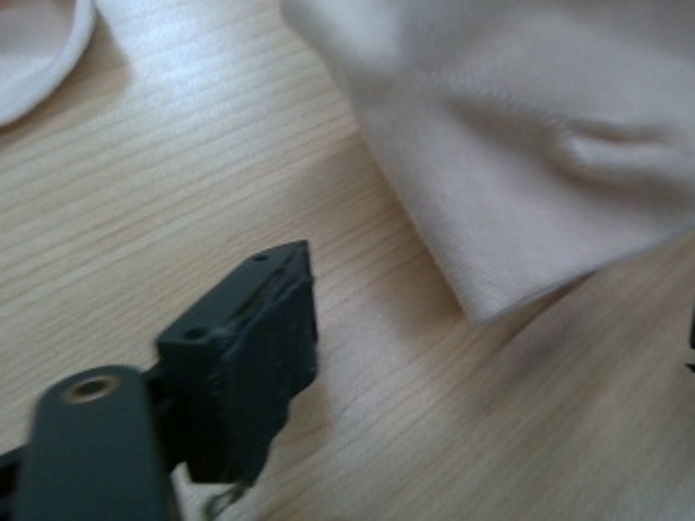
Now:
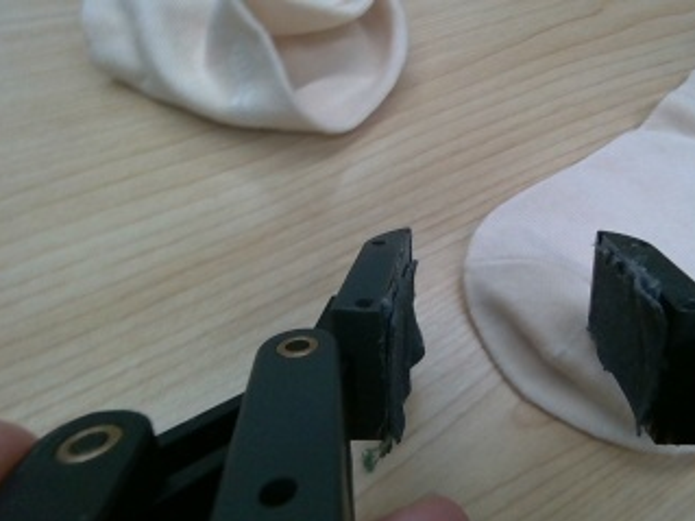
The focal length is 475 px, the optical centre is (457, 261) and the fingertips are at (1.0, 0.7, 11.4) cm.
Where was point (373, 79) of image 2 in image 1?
[50, 60]
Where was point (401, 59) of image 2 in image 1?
[84, 34]
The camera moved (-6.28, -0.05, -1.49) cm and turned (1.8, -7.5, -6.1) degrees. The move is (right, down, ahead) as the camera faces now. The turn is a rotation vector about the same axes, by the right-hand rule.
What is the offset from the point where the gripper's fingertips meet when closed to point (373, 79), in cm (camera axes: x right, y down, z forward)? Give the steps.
Same point in image 1: (50, 60)
Lens distortion: small
With the camera's turn undone = (50, 60) rotated by (-1.8, 7.5, 6.1) degrees = (171, 60)
Shift in x = 171 − 373 = -202 px
Pixels from centre = 171 − 457 = -286 px
Depth = (focal length × move right − pixels from centre × move ahead) ÷ shift = (475 × (-6.28) − (-286) × (-1.49)) ÷ (-202) = (-2983 − 426.14) ÷ (-202) = -3409.14 ÷ (-202) = 16.9 cm
Right of the camera = (x − centre x) × depth ÷ focal length = (373 − 457) × 16.9 ÷ 475 = -3.0 cm
Down from the camera = (y − centre y) × depth ÷ focal length = (79 − 261) × 16.9 ÷ 475 = -6.5 cm
From the fingertips = (right, down, depth) − fingertips = (-3.0, -6.5, 16.9) − (1.0, 0.7, 11.4) = (-4.0, -7.2, 5.5) cm
Between the fingers? no
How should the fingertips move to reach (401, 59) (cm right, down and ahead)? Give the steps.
Same point in image 1: (84, 34)
Lens distortion: small
With the camera's turn undone = (84, 34) rotated by (-1.8, 7.5, 6.1) degrees = (202, 38)
Shift in x = 202 − 401 = -199 px
Pixels from centre = 202 − 457 = -255 px
Depth = (focal length × move right − pixels from centre × move ahead) ÷ shift = (475 × (-6.28) − (-255) × (-1.49)) ÷ (-199) = (-2983 − 379.95) ÷ (-199) = -3362.95 ÷ (-199) = 16.9 cm
Right of the camera = (x − centre x) × depth ÷ focal length = (401 − 457) × 16.9 ÷ 475 = -2.0 cm
Down from the camera = (y − centre y) × depth ÷ focal length = (59 − 261) × 16.9 ÷ 475 = -7.2 cm
From the fingertips = (right, down, depth) − fingertips = (-2.0, -7.2, 16.9) − (1.0, 0.7, 11.4) = (-3.0, -7.9, 5.5) cm
Between the fingers? no
